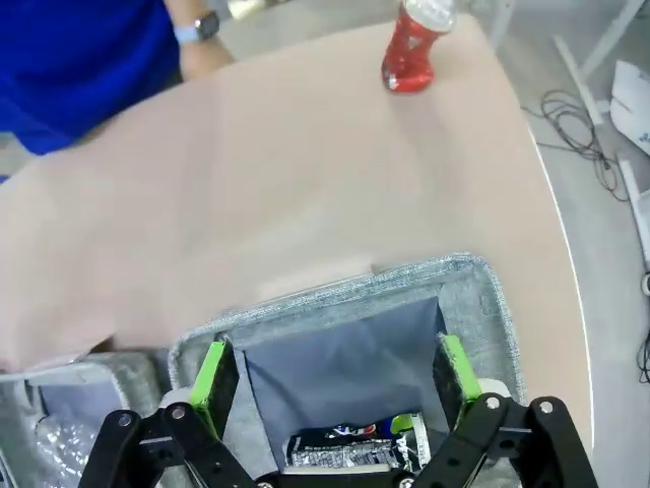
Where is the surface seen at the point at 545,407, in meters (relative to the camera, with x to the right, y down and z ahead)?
(0.064, 0.046, 0.087)

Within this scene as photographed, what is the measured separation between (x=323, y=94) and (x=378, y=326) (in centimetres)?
26.2

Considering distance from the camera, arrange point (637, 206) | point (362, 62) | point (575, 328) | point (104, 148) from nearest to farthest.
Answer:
1. point (575, 328)
2. point (362, 62)
3. point (104, 148)
4. point (637, 206)

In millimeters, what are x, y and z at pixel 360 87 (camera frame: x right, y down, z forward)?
(39, -185, 389)

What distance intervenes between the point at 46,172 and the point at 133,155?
0.633ft

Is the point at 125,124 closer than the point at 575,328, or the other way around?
the point at 575,328

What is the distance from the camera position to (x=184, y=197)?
403 mm

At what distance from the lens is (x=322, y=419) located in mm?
341

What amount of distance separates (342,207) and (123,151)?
0.306 metres

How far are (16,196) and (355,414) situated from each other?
2.040 feet

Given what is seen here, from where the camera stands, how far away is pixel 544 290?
33.1 centimetres

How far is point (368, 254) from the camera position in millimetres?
364

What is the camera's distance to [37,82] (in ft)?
1.070

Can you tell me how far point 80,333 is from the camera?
40.6cm

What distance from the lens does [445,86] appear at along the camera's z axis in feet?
1.230

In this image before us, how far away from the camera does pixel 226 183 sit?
39.7 cm

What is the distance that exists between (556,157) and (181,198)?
1.270 m

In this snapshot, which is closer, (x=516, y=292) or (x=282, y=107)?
(x=516, y=292)

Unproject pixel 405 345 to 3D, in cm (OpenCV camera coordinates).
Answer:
(7.6, 8.9, 33.6)

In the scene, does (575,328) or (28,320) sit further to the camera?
(28,320)

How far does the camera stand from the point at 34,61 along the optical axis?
29.8cm

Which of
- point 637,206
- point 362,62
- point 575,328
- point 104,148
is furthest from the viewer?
point 637,206

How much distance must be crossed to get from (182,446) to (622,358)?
146.6cm
